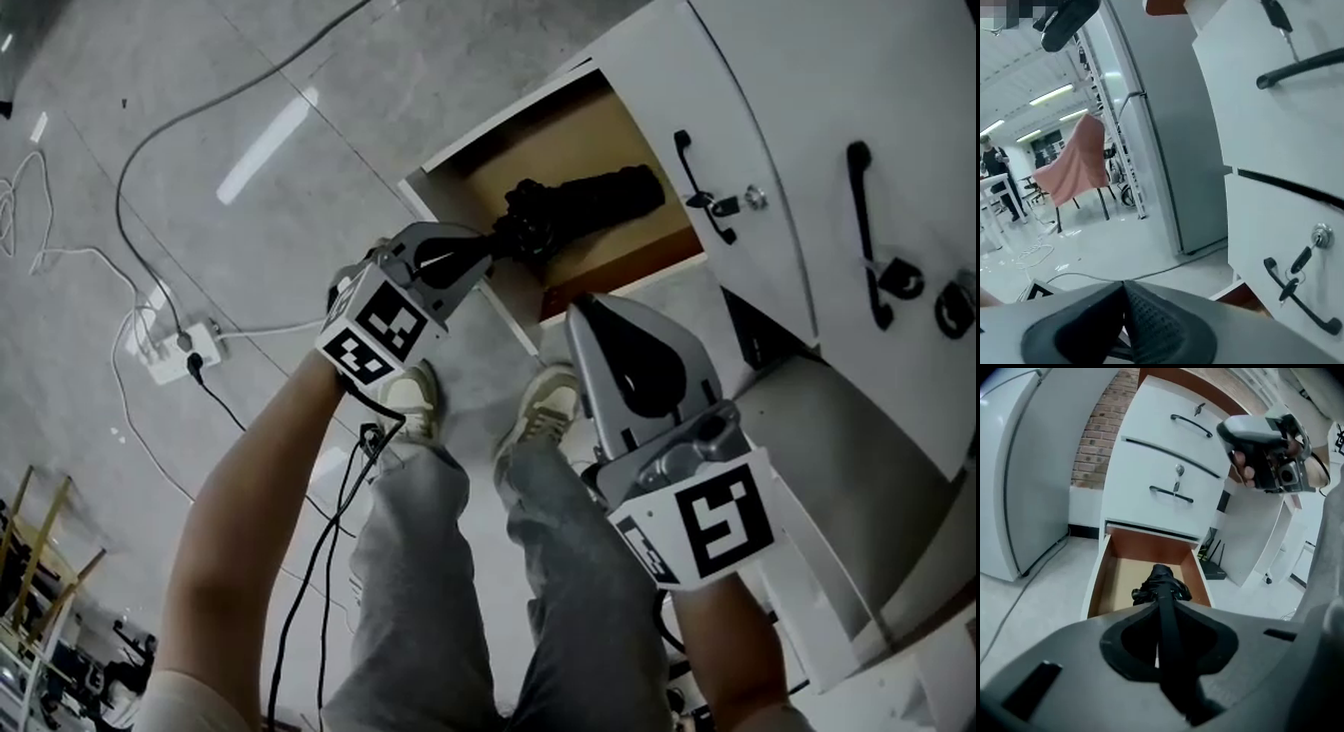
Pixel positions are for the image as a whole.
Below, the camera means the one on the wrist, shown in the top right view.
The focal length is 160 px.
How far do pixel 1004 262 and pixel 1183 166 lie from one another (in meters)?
1.616

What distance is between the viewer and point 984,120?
2.470m

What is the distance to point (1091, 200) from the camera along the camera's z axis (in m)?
1.929

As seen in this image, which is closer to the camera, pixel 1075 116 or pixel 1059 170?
pixel 1059 170

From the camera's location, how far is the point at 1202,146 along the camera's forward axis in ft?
1.989

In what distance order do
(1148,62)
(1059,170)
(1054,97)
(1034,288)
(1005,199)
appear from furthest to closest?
(1054,97) > (1005,199) > (1059,170) > (1148,62) > (1034,288)

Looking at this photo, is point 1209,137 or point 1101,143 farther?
point 1101,143

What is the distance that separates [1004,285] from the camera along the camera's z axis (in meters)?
0.592

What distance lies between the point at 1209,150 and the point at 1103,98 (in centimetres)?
78.5

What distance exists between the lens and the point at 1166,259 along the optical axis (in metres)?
0.722

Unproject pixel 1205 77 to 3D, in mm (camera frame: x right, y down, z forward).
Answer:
(64, -143, 209)

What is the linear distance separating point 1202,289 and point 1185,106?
0.669m

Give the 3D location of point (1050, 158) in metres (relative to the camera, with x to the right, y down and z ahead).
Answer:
(-2.990, -0.726, 3.691)

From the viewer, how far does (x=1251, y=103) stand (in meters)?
0.149

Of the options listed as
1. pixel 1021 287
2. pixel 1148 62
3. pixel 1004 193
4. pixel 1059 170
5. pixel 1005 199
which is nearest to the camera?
pixel 1148 62

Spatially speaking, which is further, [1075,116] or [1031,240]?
[1075,116]

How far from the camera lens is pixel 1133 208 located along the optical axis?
1.397 m

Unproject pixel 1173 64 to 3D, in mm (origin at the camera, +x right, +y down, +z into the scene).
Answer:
(56, -410, 518)

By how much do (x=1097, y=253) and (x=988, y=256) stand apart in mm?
1461

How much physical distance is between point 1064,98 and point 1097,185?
352.6cm

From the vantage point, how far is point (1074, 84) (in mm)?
3335

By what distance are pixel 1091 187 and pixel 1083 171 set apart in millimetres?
154

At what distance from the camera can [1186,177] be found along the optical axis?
2.008 feet
